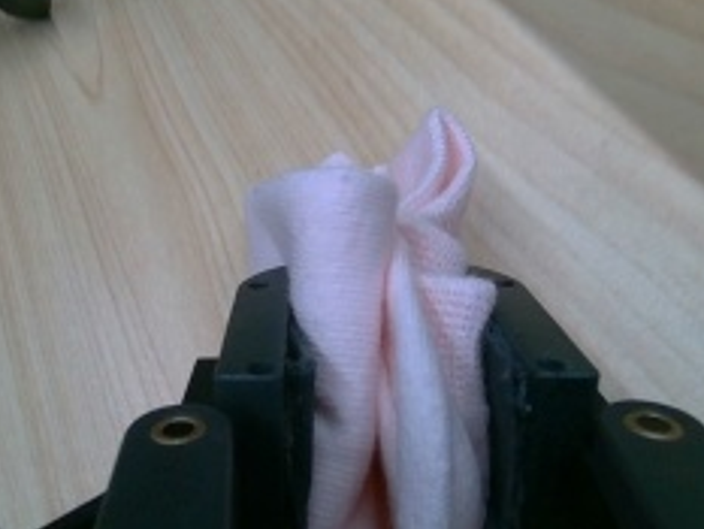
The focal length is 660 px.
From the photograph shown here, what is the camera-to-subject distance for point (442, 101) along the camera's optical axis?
0.516ft

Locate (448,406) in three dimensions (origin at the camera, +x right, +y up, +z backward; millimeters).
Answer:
(12, -18, -83)

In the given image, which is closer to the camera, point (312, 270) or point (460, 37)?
point (312, 270)

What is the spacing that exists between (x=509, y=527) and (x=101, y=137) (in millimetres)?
146

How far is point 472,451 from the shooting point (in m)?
0.083

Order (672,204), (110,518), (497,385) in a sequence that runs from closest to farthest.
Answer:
(110,518) < (497,385) < (672,204)

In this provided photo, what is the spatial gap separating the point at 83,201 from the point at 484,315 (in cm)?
11.9

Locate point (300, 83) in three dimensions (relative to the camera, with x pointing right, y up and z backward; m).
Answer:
(-0.013, 0.047, -0.170)

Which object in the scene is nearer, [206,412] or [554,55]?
[206,412]

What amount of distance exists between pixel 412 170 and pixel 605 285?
4.5 cm

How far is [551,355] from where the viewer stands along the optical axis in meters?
0.075

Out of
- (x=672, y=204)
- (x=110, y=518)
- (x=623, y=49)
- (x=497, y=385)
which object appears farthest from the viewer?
(x=623, y=49)

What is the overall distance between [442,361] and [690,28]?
0.368 feet

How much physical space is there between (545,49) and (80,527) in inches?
5.59

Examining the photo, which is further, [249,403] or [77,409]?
[77,409]

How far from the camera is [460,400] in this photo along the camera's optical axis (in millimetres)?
86

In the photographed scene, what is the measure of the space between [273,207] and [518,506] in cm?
5.3

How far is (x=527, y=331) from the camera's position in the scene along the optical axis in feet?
0.267

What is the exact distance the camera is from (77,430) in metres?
0.135

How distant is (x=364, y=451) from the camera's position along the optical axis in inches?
3.29

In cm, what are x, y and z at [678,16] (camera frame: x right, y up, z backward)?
(7.5, 5.7, -15.4)

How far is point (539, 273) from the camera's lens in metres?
0.131

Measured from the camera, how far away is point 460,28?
0.167 metres
